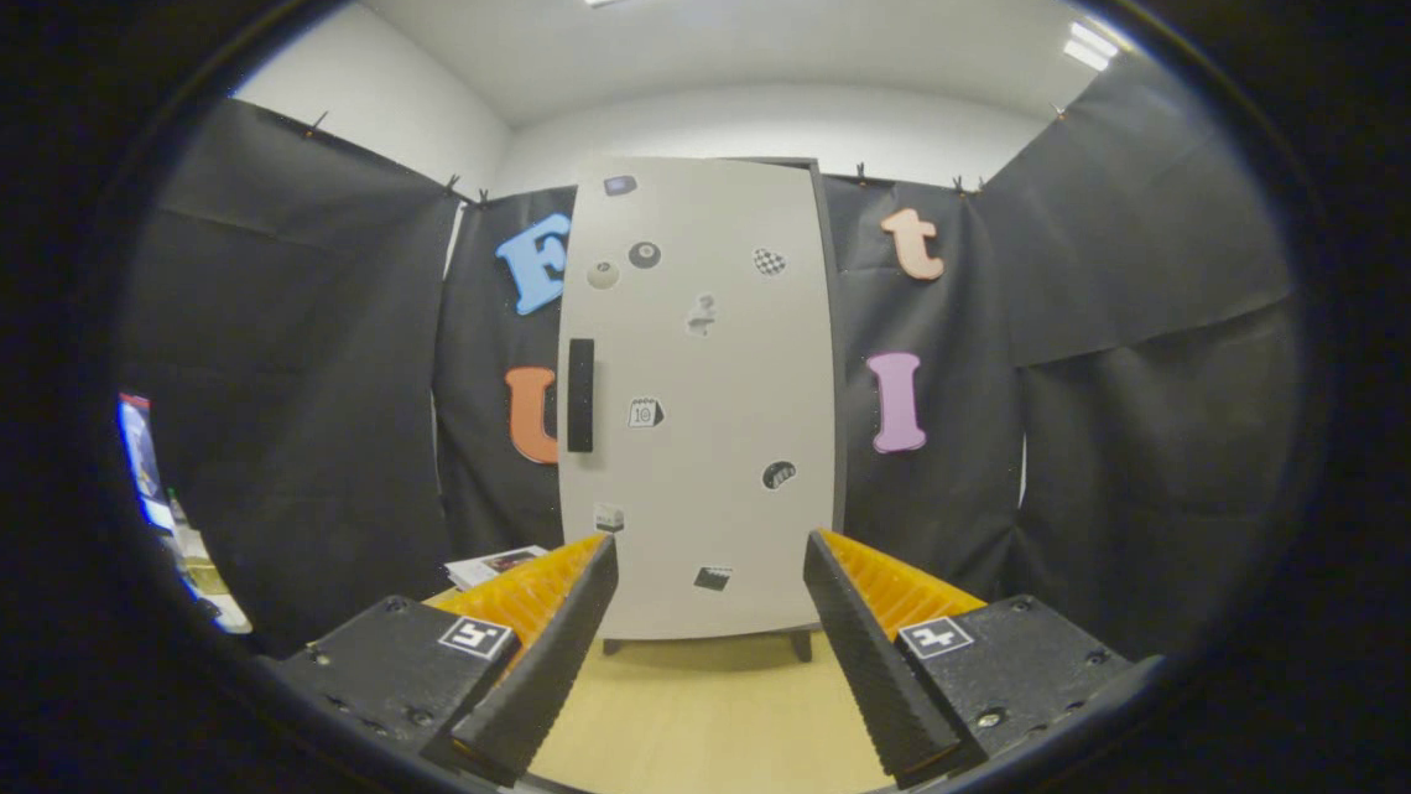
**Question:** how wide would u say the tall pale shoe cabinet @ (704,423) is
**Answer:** In reality, the tall pale shoe cabinet @ (704,423) is 34.5 cm wide.

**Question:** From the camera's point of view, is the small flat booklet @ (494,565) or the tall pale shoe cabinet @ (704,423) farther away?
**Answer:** In this photo, of the tall pale shoe cabinet @ (704,423) and the small flat booklet @ (494,565), the more distant one is the small flat booklet.

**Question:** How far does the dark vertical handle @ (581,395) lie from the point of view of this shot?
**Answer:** Seen from the camera, the dark vertical handle @ (581,395) lies at a depth of 45.1 cm.

